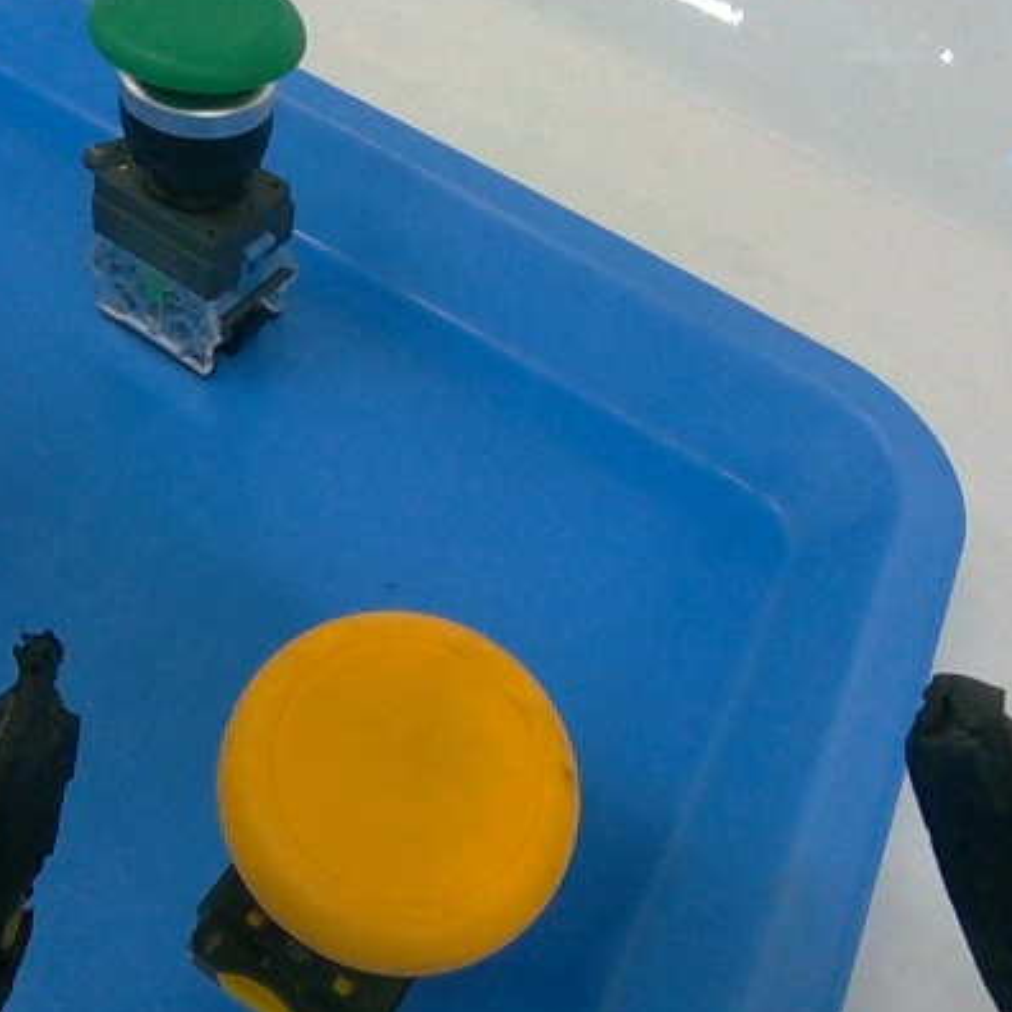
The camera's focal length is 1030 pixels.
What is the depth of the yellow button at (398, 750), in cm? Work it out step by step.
Actual size ≈ 3.7 cm
Endpoints: (398, 612), (398, 974)
Apparent size = 974 - 612 = 362 px
Distance = focal length · actual size / apparent size = 1030 · 3.7 / 362 = 10.5 cm
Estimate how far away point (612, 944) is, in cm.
17.1
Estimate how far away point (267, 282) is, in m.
0.221
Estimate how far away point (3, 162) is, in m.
0.258
